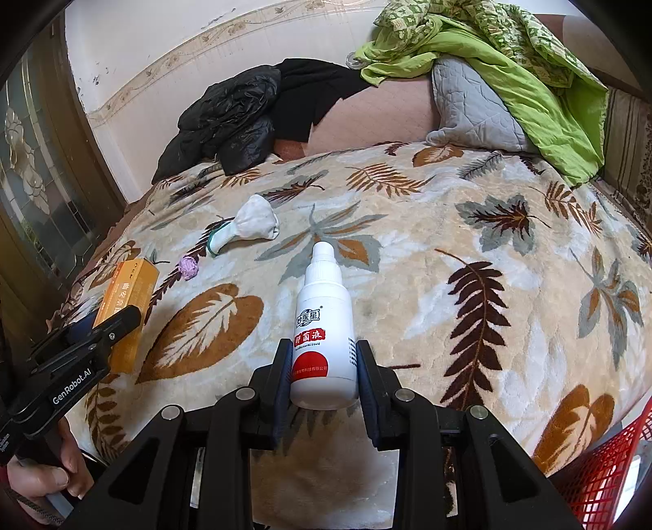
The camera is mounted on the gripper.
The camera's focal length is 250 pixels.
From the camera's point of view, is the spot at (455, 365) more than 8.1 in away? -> No.
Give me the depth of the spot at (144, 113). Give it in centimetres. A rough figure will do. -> 71 cm.
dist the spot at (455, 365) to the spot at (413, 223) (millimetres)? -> 193 mm.
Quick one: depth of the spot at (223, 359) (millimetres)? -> 206 mm.
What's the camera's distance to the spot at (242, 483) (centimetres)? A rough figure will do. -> 4 cm.
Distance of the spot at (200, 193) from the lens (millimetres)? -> 545 mm.
